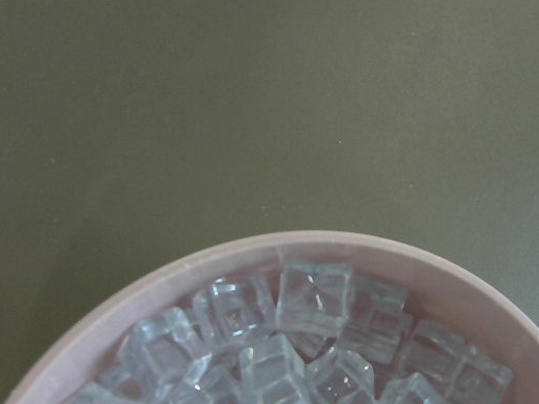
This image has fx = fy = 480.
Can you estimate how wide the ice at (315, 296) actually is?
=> 2.6 cm
